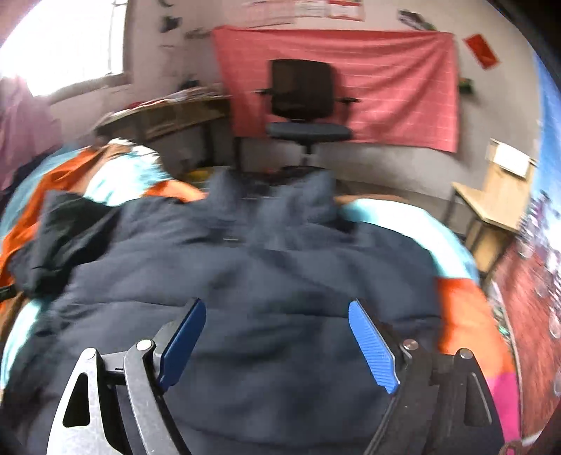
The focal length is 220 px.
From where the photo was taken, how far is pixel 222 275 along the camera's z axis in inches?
7.72

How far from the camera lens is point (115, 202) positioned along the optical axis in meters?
0.37

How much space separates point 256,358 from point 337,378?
2.66 inches

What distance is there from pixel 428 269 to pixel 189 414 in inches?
11.80

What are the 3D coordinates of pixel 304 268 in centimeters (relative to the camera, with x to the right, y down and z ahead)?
(2.9, 2.6, 22.2)

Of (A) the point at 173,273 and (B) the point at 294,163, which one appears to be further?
(B) the point at 294,163

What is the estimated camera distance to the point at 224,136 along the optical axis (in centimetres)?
170.0

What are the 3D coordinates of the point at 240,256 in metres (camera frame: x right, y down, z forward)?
(-0.036, 0.013, 0.219)

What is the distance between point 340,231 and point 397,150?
63.26 inches

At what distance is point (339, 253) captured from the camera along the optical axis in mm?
237

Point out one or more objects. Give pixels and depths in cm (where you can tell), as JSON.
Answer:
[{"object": "black office chair", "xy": [302, 104], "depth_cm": 125.2}, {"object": "dark navy puffer jacket", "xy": [267, 280], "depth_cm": 19.8}, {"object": "wooden chair", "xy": [498, 188]}]

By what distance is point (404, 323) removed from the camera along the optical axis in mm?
171

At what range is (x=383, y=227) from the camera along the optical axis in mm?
342

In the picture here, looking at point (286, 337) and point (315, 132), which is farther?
point (315, 132)

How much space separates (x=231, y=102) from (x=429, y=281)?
5.664 ft

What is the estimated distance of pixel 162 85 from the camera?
41.13 inches

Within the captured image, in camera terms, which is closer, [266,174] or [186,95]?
[186,95]

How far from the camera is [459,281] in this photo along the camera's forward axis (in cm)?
24.0
